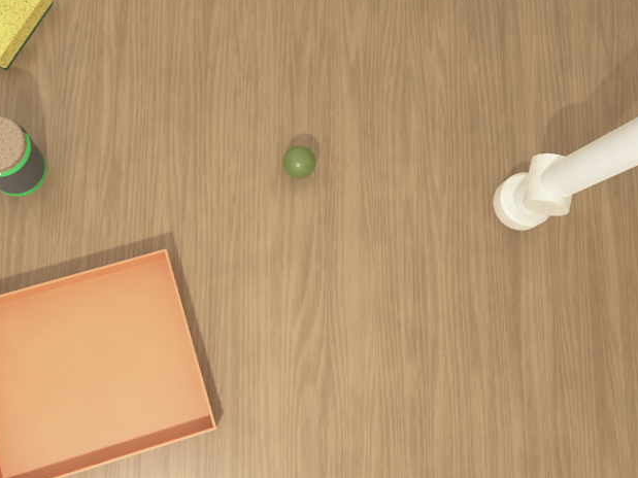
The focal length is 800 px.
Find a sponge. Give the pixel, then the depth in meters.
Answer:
(2, 15), 0.977 meters

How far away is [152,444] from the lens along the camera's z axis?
0.941 metres

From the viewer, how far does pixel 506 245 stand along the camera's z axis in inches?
41.21

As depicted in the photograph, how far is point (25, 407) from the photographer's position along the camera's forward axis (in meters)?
0.930

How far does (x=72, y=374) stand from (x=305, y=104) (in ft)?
1.477

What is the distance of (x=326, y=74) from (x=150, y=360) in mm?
435

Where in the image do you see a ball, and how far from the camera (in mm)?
(299, 162), 989 mm

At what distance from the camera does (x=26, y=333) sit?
946 millimetres

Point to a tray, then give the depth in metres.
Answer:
[81, 372], 0.946 metres

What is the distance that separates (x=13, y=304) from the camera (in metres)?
0.950

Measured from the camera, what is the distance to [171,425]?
94.8 cm

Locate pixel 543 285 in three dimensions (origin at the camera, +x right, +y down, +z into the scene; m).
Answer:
(0.290, 0.060, 1.043)

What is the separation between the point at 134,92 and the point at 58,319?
1.004ft

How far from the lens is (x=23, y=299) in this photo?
95.3cm

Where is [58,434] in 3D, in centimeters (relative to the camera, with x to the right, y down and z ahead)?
(-30.7, 23.0, 92.9)

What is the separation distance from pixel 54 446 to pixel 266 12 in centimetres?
61.4

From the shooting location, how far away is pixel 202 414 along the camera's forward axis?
3.132 feet

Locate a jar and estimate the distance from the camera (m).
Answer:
(6, 156), 0.869 m
